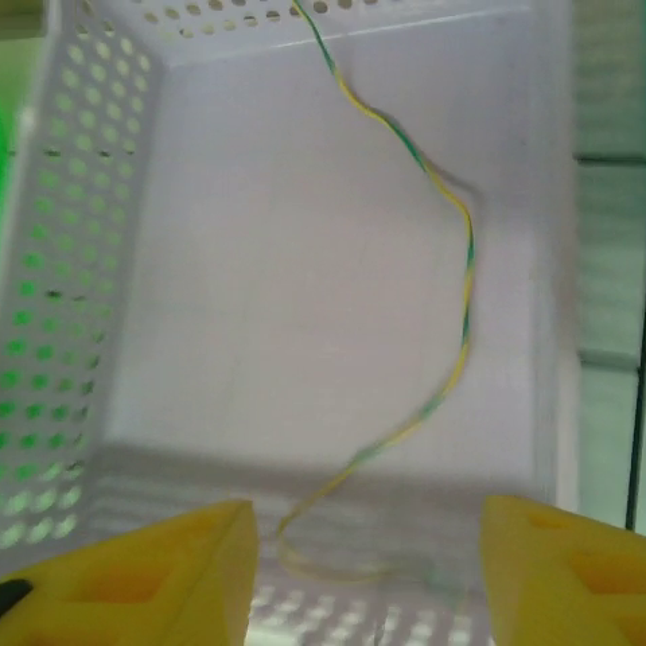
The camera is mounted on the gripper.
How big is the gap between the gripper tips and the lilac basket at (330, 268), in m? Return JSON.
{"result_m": 0.21}

